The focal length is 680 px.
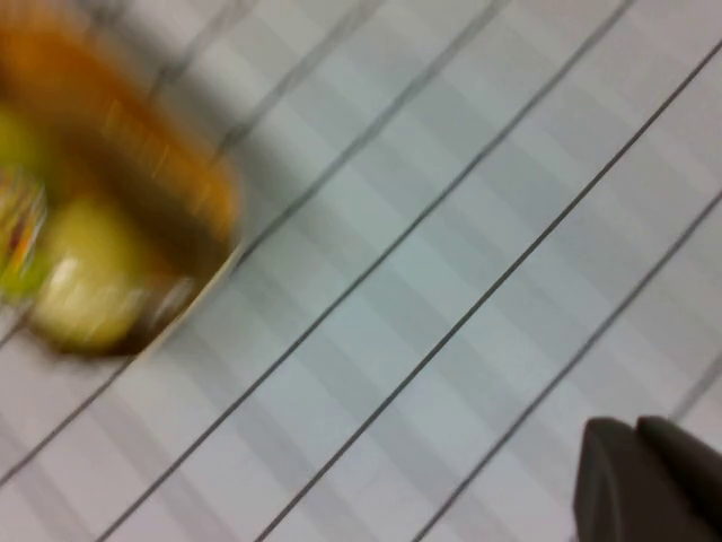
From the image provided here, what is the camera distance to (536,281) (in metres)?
0.339

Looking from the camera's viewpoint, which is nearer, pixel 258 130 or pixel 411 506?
pixel 411 506

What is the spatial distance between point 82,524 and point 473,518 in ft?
0.567

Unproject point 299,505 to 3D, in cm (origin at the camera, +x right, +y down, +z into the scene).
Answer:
(-2.7, 9.8, 30.8)

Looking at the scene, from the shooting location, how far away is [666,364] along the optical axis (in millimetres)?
329

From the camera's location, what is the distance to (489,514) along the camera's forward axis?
12.12 inches

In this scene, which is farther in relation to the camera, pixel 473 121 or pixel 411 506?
pixel 473 121

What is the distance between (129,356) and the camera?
0.985ft

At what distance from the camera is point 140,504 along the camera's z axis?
30.8 centimetres

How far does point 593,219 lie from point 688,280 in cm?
5.4

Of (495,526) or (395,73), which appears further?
(395,73)

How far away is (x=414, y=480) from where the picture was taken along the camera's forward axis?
1.021 feet

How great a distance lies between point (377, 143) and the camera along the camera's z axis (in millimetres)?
356

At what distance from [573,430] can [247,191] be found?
197 millimetres

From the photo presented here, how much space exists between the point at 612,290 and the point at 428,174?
0.354ft

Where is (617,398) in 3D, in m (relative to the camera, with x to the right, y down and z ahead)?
(0.122, 0.053, 0.324)

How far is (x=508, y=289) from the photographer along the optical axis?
1.110 ft

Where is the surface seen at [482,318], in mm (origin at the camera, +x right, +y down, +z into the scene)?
(60, 16, 334)

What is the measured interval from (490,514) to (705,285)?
0.506ft

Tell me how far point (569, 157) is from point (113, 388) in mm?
253

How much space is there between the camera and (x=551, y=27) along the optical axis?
371mm
